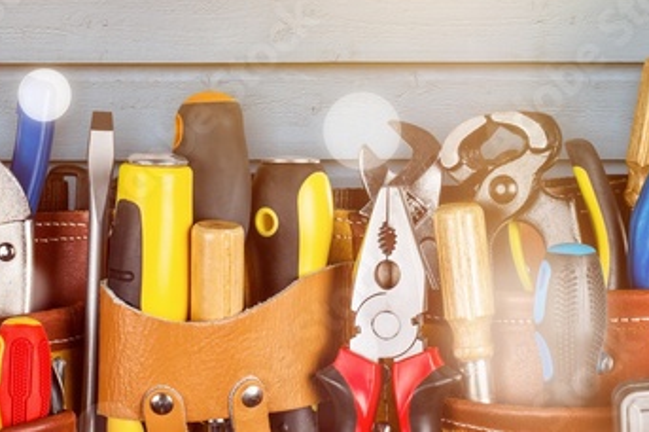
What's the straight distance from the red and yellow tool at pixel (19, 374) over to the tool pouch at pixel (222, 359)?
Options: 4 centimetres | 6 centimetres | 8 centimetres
8 centimetres
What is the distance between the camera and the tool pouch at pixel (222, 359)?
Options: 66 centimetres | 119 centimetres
66 centimetres
